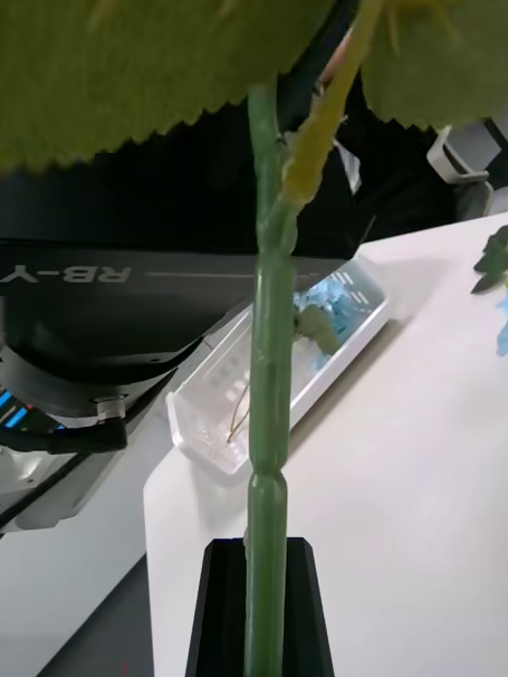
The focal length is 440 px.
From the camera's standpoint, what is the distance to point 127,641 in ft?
7.076

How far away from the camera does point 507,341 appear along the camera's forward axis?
1.004 feet

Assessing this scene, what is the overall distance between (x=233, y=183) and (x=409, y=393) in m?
0.437

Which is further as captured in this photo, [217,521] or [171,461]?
[171,461]

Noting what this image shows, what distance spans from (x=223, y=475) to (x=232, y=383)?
0.273 meters

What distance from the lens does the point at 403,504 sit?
15.20 inches

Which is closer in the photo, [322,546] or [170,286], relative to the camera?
[170,286]

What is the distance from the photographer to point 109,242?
8.8 centimetres

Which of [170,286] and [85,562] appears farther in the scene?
[85,562]

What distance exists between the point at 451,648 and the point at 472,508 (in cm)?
9.6

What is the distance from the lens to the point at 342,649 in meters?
0.332

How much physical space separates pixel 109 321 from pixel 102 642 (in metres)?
2.849

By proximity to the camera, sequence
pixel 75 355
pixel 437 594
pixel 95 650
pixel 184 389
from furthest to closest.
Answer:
1. pixel 95 650
2. pixel 184 389
3. pixel 437 594
4. pixel 75 355

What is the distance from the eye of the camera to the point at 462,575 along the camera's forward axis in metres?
0.303

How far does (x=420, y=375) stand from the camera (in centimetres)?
49.7

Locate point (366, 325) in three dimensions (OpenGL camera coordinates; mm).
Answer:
(153, 18, -599)

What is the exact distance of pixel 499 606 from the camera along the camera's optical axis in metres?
0.273

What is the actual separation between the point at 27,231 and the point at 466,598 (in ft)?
1.112

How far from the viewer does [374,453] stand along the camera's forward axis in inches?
18.24

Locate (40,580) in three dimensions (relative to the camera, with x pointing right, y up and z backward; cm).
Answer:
(-124.2, -140.9, -253.3)

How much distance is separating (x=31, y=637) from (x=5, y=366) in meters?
3.198

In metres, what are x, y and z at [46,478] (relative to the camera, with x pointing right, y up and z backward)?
(-0.115, -0.078, -0.242)

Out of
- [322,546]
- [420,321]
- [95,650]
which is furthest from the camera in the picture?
[95,650]
